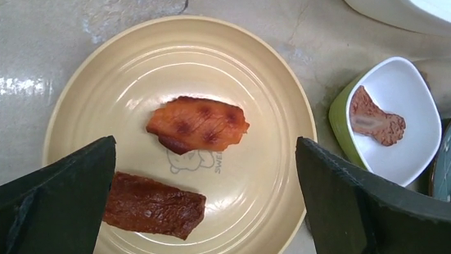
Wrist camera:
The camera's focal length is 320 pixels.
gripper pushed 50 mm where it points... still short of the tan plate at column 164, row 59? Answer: yep
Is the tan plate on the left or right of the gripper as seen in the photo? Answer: left
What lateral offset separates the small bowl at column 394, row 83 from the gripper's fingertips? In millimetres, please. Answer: 172 right
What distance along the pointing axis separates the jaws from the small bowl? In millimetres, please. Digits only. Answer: 124
